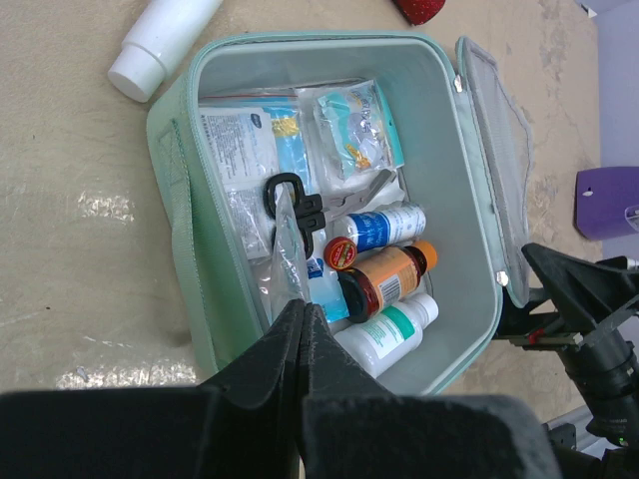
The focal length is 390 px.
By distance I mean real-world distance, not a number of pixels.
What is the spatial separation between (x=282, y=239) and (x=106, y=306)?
12.9cm

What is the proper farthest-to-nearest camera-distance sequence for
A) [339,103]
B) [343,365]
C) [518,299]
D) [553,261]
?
[518,299] → [553,261] → [339,103] → [343,365]

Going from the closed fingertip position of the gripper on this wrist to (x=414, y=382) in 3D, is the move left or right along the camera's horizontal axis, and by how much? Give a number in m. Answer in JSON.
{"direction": "right", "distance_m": 0.074}

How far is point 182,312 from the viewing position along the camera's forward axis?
0.256 metres

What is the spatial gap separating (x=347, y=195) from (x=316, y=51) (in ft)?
0.355

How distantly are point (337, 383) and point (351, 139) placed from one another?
0.829ft

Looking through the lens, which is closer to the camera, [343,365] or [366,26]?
[343,365]

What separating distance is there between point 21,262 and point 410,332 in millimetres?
261

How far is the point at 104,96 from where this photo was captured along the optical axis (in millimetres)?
233

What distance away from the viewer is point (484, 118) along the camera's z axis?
0.322 meters

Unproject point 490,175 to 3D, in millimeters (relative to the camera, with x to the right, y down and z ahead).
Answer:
(139, -57, 327)

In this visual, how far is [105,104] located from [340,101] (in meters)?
0.158

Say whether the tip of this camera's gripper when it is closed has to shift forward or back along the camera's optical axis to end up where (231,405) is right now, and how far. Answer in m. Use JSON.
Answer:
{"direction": "back", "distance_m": 0.108}

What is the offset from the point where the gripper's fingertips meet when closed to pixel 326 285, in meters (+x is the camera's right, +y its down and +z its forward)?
(0.009, 0.008, 0.148)

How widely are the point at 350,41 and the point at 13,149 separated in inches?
8.02

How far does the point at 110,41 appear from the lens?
0.236m

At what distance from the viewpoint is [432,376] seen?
290 mm

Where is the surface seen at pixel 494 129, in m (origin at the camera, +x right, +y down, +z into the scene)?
(0.149, -0.100, 0.341)

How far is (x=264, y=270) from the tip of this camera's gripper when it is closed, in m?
0.102

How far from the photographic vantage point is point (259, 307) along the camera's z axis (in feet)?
0.612

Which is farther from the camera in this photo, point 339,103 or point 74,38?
point 339,103

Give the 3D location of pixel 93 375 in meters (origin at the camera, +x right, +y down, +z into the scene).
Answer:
(-0.135, 0.077, 0.224)

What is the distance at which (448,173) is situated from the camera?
332mm

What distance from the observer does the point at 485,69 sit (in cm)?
35.5

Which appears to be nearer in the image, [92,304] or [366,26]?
[92,304]

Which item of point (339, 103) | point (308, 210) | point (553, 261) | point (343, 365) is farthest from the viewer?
point (553, 261)

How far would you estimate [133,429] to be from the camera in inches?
1.21
